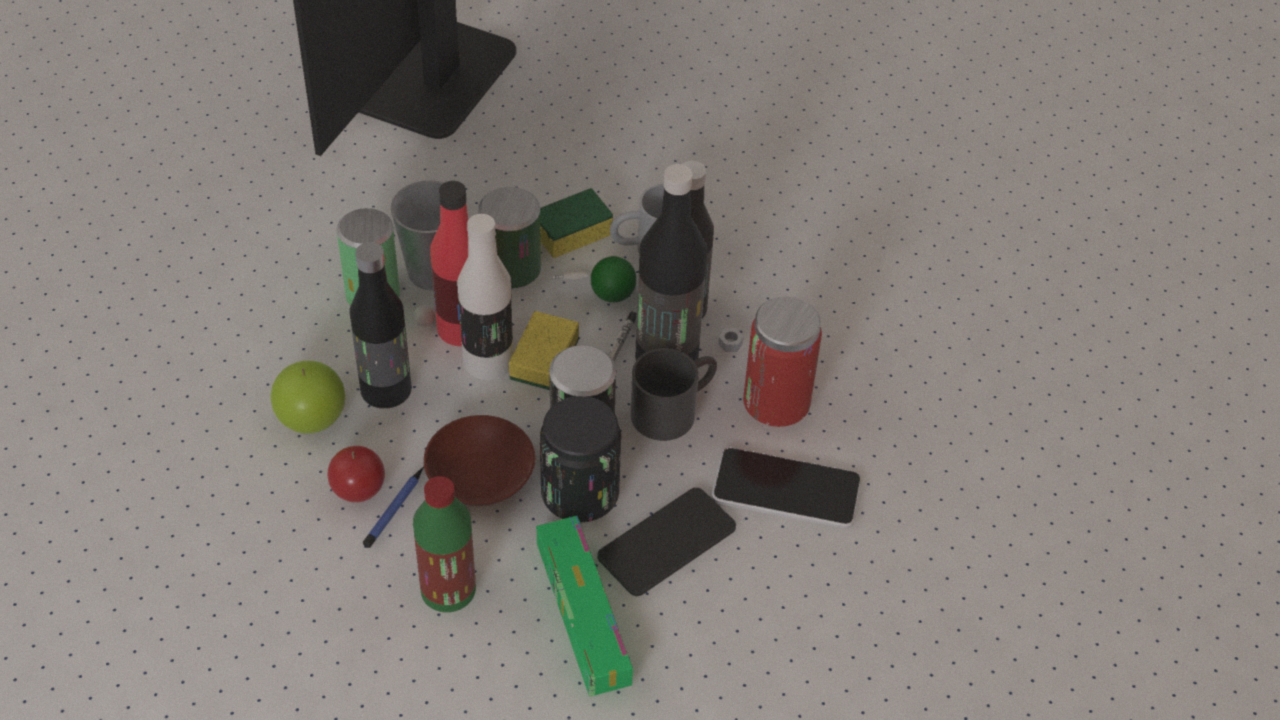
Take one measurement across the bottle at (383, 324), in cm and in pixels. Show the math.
Physical span ≈ 5.8 cm
Edge pixels: (351, 328), (404, 322)
Span in pixels = sqrt((404 - 351)^2 + (328 - 322)^2) = 53 px
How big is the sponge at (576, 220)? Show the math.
Physical span ≈ 9.3 cm
Edge pixels: (541, 235), (608, 208)
Span in pixels = sqrt((608 - 541)^2 + (235 - 208)^2) = 72 px
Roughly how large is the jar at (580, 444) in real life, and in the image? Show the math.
Physical span ≈ 14.1 cm
Edge pixels: (580, 396), (580, 521)
Span in pixels = 521 - 396 = 125 px
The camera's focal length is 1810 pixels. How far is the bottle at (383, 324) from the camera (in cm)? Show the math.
Distance = focal length * physical span / span in pixels = 1810 * 5.8 / 53 = 198.1 cm
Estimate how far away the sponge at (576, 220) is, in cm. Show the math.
Distance = focal length * physical span / span in pixels = 1810 * 9.3 / 72 = 233.8 cm
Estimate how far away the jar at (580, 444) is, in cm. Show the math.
Distance = focal length * physical span / span in pixels = 1810 * 14.1 / 125 = 204.2 cm
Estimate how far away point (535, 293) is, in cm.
222.3
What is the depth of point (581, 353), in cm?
201.8
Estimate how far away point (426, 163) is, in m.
2.366
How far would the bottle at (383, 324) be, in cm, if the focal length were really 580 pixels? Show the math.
Distance = focal length * physical span / span in pixels = 580 * 5.8 / 53 = 63.5 cm
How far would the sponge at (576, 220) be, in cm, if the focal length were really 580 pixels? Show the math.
Distance = focal length * physical span / span in pixels = 580 * 9.3 / 72 = 74.9 cm
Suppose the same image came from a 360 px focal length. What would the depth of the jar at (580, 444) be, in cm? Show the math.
Distance = focal length * physical span / span in pixels = 360 * 14.1 / 125 = 40.6 cm
